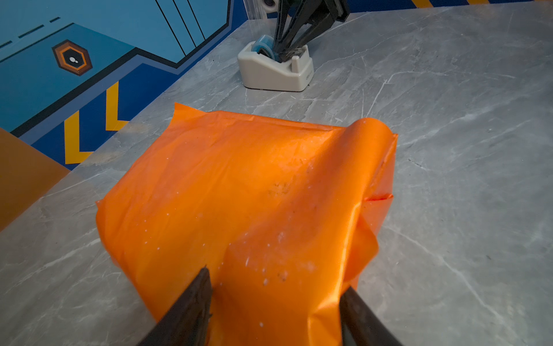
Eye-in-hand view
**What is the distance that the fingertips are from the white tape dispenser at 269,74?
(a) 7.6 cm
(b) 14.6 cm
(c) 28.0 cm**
(c) 28.0 cm

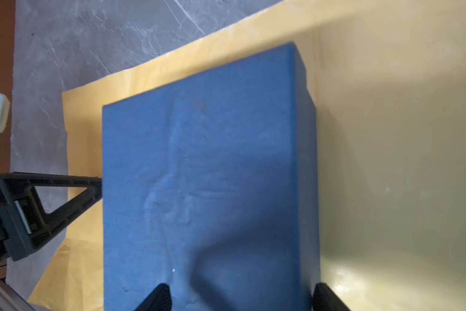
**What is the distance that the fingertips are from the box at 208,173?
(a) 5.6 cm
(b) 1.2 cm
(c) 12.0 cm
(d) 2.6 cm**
(a) 5.6 cm

